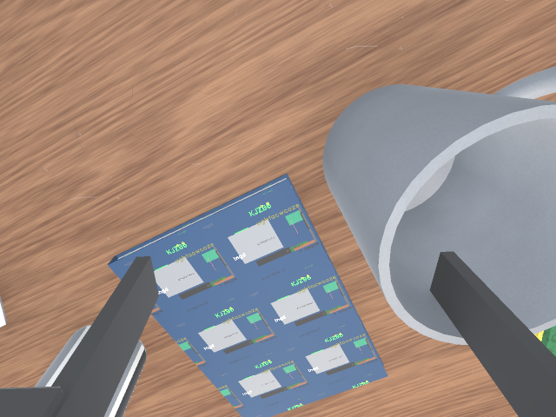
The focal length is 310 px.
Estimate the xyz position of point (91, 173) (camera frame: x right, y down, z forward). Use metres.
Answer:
(-0.102, -0.019, 0.168)

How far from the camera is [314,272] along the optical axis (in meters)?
0.19

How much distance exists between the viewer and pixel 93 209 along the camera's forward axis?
0.582ft

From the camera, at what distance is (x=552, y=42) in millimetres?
148

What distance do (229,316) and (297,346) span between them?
0.05 metres

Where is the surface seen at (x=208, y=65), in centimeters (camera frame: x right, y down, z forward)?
(-3.4, -6.9, 14.8)

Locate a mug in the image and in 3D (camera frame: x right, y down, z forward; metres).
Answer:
(460, 201), at (0.092, -0.003, 0.155)

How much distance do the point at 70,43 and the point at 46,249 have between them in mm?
120

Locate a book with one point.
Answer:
[259, 303]

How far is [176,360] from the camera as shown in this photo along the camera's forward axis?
0.23 m

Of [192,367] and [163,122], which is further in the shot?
[192,367]

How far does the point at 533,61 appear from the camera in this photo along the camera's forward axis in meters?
0.15

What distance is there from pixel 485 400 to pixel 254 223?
25.8 centimetres

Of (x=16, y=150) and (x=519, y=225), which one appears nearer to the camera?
(x=519, y=225)

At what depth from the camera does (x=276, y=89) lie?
0.15 metres

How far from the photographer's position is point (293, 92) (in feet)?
0.51

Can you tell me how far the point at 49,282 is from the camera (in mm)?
197

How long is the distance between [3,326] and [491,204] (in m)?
0.30

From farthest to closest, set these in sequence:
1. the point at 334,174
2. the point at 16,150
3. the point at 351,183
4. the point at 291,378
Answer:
1. the point at 291,378
2. the point at 16,150
3. the point at 334,174
4. the point at 351,183
